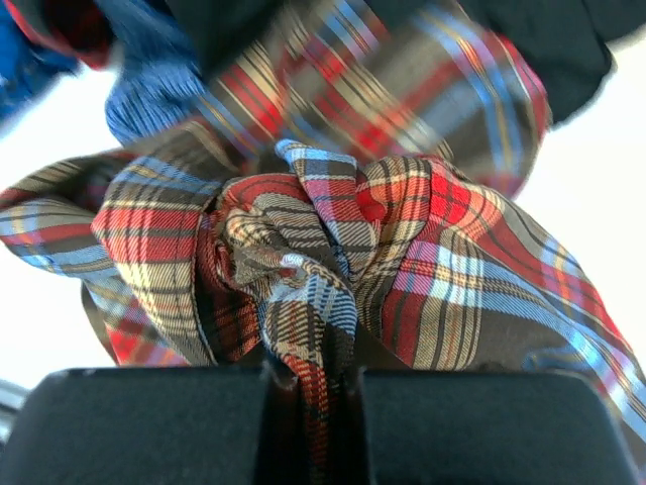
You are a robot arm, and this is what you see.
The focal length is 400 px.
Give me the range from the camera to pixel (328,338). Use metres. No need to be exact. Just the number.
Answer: 0.08
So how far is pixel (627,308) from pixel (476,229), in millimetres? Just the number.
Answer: 266
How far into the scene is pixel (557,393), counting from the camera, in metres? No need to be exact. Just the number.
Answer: 0.03
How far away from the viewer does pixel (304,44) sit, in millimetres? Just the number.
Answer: 274
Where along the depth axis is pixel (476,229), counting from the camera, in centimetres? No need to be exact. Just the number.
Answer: 15
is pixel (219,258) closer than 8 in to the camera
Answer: yes
